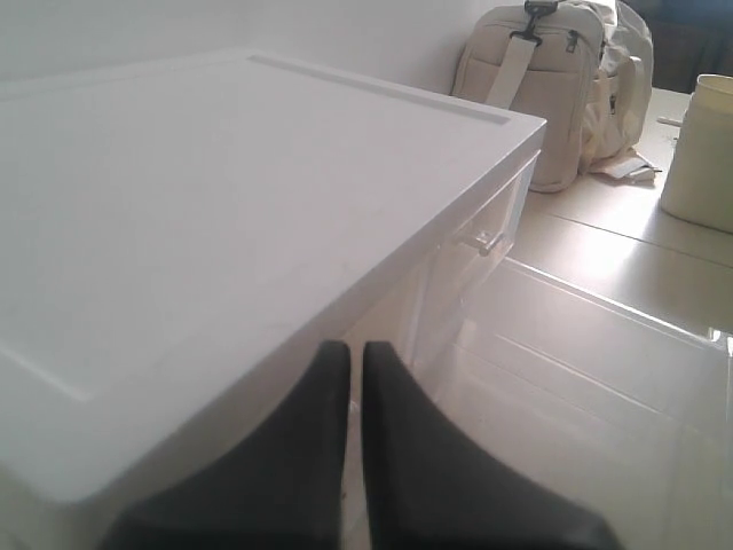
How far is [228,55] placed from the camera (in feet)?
1.552

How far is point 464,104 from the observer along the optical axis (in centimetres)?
39.4

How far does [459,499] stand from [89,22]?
1.322ft

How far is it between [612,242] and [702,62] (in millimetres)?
3676

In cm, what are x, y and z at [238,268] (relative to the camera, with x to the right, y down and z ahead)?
(-4.1, 0.6, 18.5)

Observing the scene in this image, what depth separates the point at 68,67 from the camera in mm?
366

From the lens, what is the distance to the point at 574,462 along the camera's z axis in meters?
0.443

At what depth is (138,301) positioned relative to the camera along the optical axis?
0.542 feet

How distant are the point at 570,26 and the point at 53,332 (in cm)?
95.6

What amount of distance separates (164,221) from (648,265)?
731 millimetres

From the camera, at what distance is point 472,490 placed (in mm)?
59

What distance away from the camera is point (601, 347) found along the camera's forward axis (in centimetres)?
58.7

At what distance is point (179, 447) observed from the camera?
123 mm

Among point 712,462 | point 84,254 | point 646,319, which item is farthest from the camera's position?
point 646,319

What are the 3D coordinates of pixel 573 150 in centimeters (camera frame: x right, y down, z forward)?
(36.5, -17.3, 99.3)

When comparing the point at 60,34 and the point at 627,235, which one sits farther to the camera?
the point at 627,235

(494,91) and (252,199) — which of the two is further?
(494,91)

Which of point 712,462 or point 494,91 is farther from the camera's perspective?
point 494,91

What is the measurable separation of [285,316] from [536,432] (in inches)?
14.58

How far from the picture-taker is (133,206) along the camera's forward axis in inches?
8.65

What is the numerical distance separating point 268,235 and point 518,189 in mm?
207

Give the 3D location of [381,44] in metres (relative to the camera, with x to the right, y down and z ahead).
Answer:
(0.022, -0.267, 0.736)

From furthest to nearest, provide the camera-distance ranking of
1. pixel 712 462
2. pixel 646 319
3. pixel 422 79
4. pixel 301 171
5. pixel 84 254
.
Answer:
pixel 422 79, pixel 646 319, pixel 712 462, pixel 301 171, pixel 84 254
